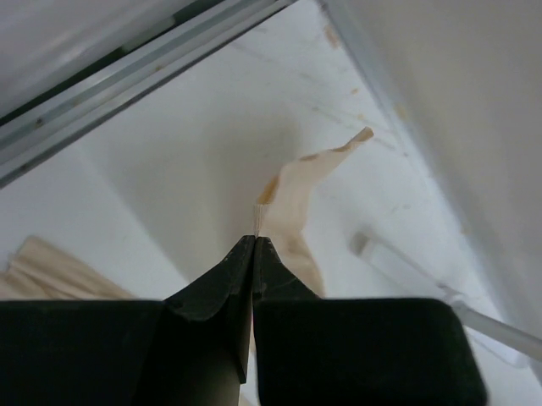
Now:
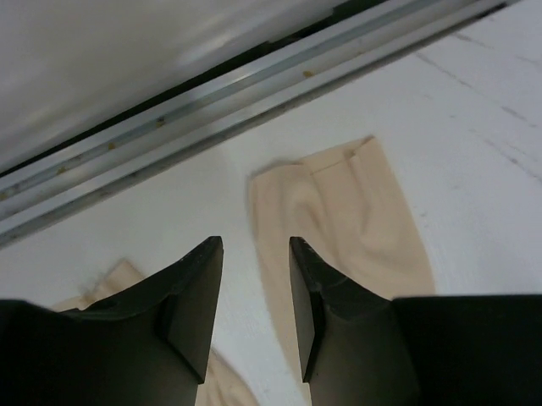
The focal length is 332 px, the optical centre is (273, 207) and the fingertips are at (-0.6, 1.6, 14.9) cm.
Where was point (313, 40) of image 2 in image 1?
[158, 42]
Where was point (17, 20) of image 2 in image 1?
out of view
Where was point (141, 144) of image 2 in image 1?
[23, 144]
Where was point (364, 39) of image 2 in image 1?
[197, 38]
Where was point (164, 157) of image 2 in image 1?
[46, 150]
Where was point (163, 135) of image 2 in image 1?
[42, 133]
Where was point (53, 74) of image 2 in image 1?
out of view
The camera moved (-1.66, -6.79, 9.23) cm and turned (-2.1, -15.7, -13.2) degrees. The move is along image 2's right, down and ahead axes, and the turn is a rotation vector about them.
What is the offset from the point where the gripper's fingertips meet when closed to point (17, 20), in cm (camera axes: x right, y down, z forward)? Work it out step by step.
Same point in image 1: out of view, so can't triangulate
Estimated depth: about 23.3 cm
Right of the camera: about -18.1 cm
Down from the camera: about -13.3 cm
From the fingertips = (right, down, depth) - fingertips = (-18.1, -13.3, 23.3) - (-0.6, 1.6, 14.9) = (-17.5, -14.9, 8.4) cm
Is that point where the fingertips would close? no
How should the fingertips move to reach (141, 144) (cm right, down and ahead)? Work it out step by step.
Same point in image 1: (23, 144)
Lens distortion: small
With the camera's turn undone = (23, 144) rotated by (2.1, 15.7, 13.2) degrees = (160, 102)
Disparity in y = 102 - 144 = -42 px
Pixels from centre = 102 - 207 = -105 px
Depth = (focal length * move down - pixels from centre * move ahead) / disparity = (332 * (-6.79) - (-105) * 9.23) / (-42) = (-2254.28 - (-969.15)) / (-42) = -1285.13 / (-42) = 30.6 cm
Right of the camera = (x - centre x) * depth / focal length = (141 - 273) * 30.6 / 332 = -12.2 cm
Down from the camera = (y - centre y) * depth / focal length = (144 - 207) * 30.6 / 332 = -5.8 cm
From the fingertips = (right, down, depth) - fingertips = (-12.2, -5.8, 30.6) - (-0.6, 1.6, 14.9) = (-11.6, -7.4, 15.7) cm
Is that point where the fingertips would close? no
